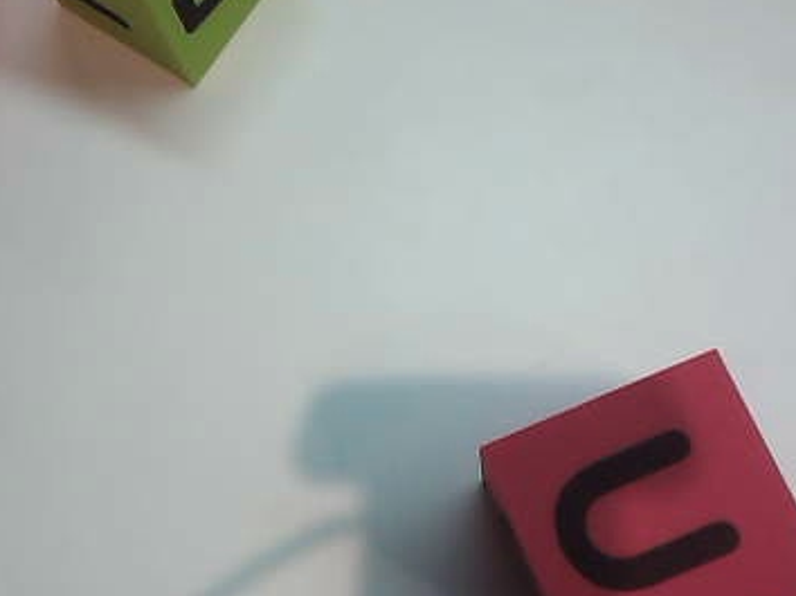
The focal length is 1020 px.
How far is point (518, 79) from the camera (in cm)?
26.8
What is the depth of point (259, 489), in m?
0.26
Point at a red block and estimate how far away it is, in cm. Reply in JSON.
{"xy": [646, 500], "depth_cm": 19.5}
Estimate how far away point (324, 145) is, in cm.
27.1
